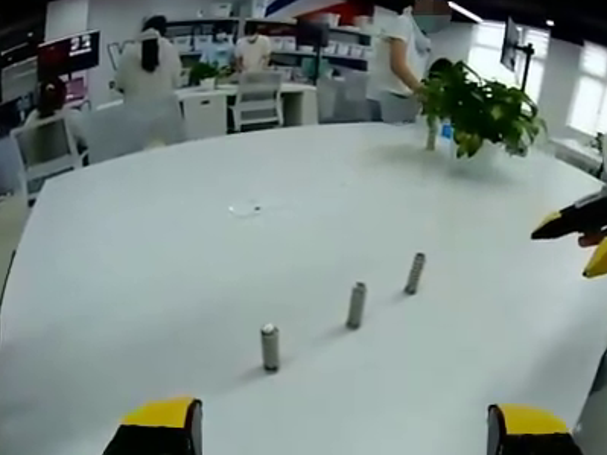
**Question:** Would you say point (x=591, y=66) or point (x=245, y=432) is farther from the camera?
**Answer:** point (x=591, y=66)

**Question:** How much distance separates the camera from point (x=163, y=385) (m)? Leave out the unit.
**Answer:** 0.26

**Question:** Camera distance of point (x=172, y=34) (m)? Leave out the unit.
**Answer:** 4.43

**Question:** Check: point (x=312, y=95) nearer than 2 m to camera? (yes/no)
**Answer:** No

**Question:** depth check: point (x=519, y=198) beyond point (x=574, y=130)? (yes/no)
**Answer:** No

